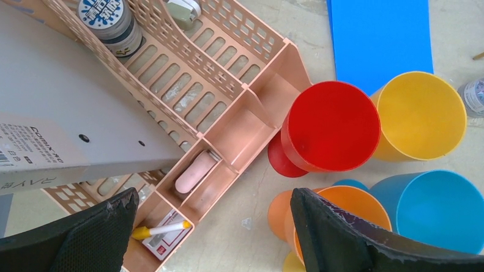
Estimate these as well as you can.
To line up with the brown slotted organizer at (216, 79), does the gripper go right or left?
Left.
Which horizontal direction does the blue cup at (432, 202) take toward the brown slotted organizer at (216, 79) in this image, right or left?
Left.
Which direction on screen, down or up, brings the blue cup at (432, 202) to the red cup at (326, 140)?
Up.
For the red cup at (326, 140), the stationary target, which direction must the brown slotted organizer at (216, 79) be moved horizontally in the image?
Right.
